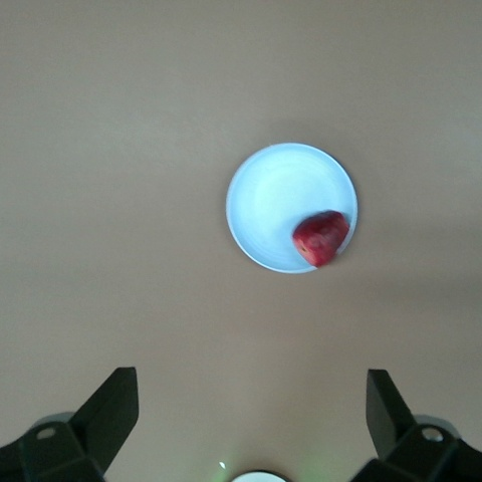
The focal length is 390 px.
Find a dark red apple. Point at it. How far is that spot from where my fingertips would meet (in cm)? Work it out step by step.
Where the fingertips would meet: at (251, 392), depth ~ 16.4 cm
Dark red apple: at (318, 236), depth ~ 56.1 cm
Ahead = object depth - fingertip depth = 56.1 - 16.4 = 39.7 cm
Right of the fingertips ~ 7.1 cm
Down from the fingertips ~ -7.5 cm
Straight-line distance = sqrt(ahead**2 + right**2 + down**2) = sqrt(39.7**2 + 7.1**2 + (-7.5)**2) = 41.0 cm
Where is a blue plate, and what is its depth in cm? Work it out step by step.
Location: (287, 183)
Edge pixels: (226, 208), (356, 208)
Apparent size = 356 - 226 = 130 px
Real size ~ 20.1 cm
Distance from the camera = focal length * real size / apparent size = 390 * 20.1 / 130 = 60.3 cm
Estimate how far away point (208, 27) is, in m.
0.582
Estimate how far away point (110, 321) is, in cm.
68.0
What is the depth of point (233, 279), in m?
0.647
